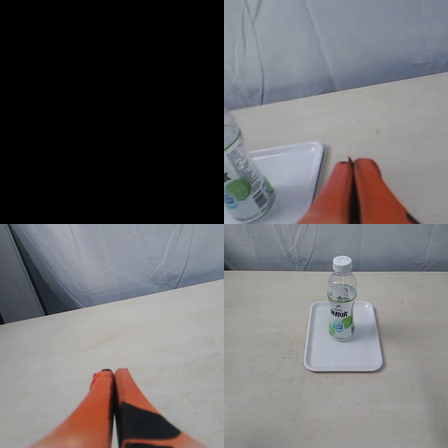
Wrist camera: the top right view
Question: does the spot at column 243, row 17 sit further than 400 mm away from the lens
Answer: yes

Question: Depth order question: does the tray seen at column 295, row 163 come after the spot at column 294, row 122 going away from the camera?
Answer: no

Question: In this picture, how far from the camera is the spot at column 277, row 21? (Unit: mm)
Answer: Maybe 719 mm.

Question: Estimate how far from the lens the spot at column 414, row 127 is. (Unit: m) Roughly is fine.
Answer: 0.56 m from the camera.

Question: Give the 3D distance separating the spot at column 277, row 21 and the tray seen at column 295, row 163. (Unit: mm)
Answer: It comes to 350 mm.

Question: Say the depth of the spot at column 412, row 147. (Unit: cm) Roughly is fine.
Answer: Around 52 cm.

